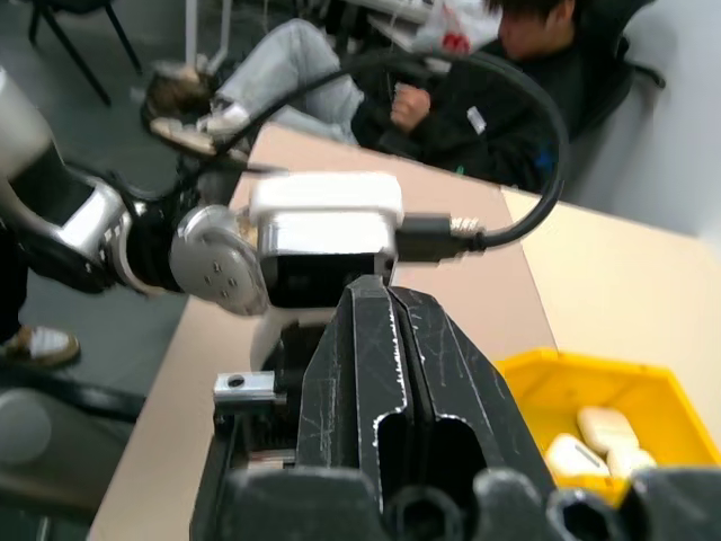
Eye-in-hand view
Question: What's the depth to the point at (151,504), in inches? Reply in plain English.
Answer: Measured from the camera, the point at (151,504) is 11.2 in away.

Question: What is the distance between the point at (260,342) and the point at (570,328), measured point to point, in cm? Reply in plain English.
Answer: Between the point at (260,342) and the point at (570,328), the distance is 44.4 cm.

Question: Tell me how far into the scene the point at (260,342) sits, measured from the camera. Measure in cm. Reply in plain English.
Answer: The point at (260,342) sits 18.0 cm from the camera.

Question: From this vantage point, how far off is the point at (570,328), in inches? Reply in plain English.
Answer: The point at (570,328) sits 20.3 in from the camera.

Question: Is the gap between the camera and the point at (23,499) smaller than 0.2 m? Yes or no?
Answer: no

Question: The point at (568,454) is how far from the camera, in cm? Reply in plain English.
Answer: The point at (568,454) lies at roughly 36.1 cm from the camera.

